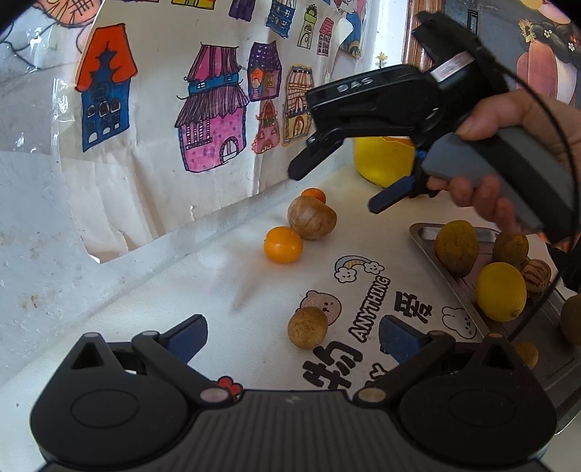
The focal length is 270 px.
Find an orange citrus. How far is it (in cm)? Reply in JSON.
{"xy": [283, 243], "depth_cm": 23.8}
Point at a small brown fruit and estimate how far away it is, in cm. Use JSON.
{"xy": [311, 218], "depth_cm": 27.0}
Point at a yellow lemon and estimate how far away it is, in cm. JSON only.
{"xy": [501, 287], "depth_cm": 18.9}
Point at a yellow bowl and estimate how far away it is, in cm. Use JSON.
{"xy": [382, 159], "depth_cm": 40.9}
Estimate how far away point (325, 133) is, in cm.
17.0
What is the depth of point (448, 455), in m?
0.034
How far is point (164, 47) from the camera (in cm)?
13.0
